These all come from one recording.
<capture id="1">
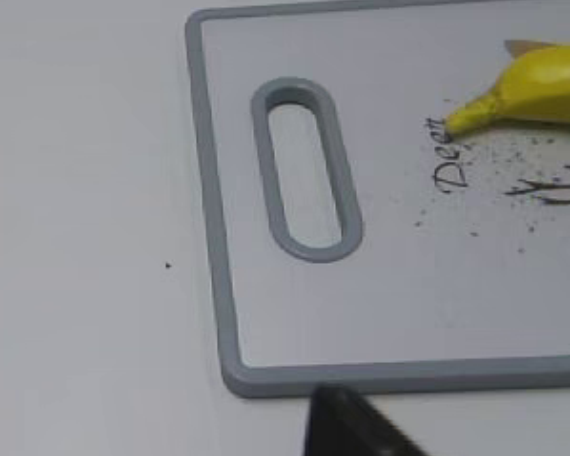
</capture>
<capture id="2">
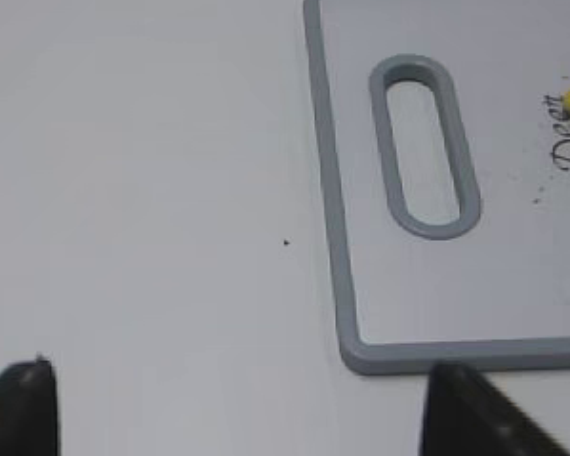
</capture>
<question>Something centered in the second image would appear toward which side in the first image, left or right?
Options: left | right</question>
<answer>left</answer>
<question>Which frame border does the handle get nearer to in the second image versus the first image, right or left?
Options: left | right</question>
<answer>right</answer>
